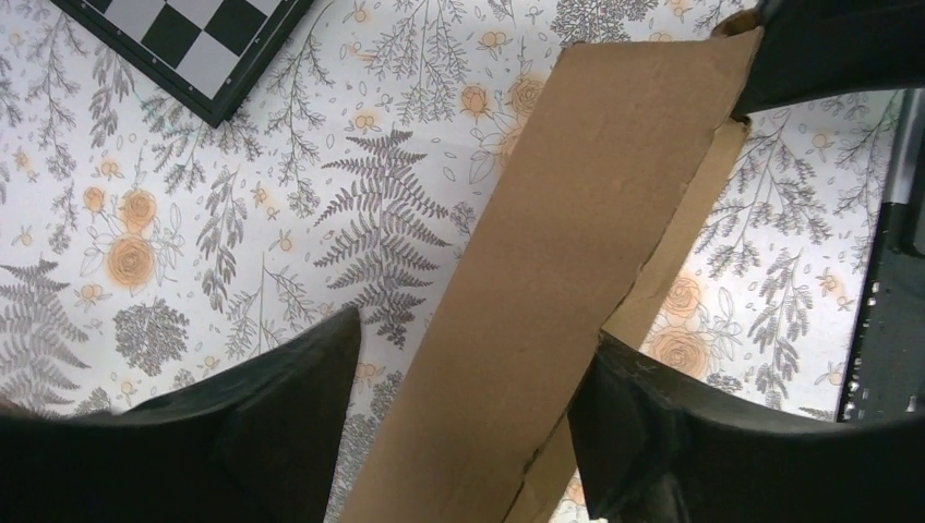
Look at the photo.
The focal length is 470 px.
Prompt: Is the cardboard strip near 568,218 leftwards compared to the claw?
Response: No.

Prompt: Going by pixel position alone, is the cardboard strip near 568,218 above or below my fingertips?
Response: Above.

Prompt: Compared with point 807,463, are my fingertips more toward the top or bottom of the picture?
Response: Top.

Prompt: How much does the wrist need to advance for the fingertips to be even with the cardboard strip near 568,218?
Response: Approx. 0.5 inches.

